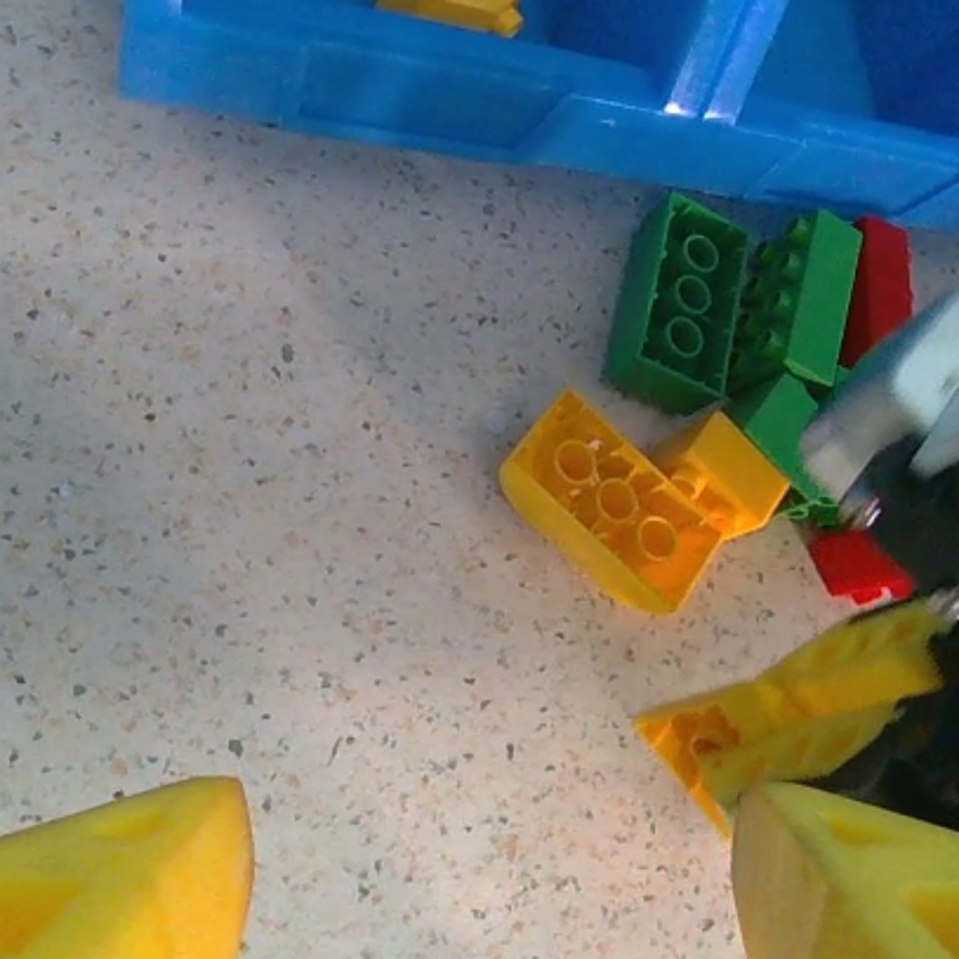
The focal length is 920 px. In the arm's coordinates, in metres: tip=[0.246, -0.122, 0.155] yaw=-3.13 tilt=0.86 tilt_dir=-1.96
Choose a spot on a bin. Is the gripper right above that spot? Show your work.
Bin: pixel (434, 83)
Where the gripper would land: (245, 800)
Error right in the picture ≈ 0.025 m
Error up in the picture ≈ 0.176 m
Picture right, in the arm's axes = (cos(yaw), sin(yaw)) = (cos(-3.13), sin(-3.13)) = (-1.000, -0.012)
Picture up, in the arm's axes = (-sin(yaw), cos(yaw)) = (0.012, -1.000)
Move = error right * picture right + error up * picture up = 0.025 * (-1.000, -0.012) + 0.176 * (0.012, -1.000) = (-0.023, -0.176) m
New position = tip + move = (0.246, -0.122) + (-0.023, -0.176) = (0.223, -0.298) m
Distance to move = sqrt((-0.023)^2 + (-0.176)^2) = 0.177 m
Lined up (within 0.02 m)? 0.177 >= 0.02, so no
